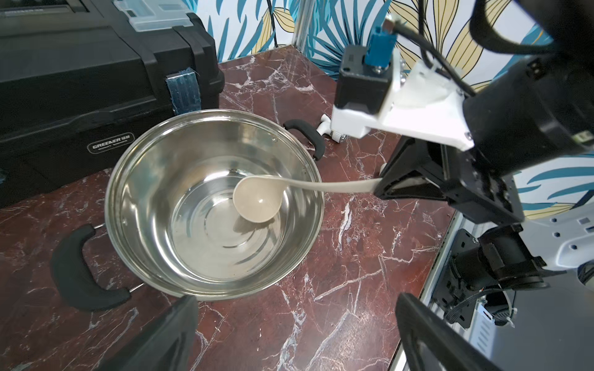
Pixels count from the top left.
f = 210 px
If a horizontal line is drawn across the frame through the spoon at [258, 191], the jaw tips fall below it.
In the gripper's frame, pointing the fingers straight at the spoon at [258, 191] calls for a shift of 6.3cm to the left and 7.7cm down.
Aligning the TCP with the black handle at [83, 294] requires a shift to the left.
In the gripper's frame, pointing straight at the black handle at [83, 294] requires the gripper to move down.
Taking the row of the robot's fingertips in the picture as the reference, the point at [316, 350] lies below it.
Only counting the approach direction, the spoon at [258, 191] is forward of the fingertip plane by 24.2cm.
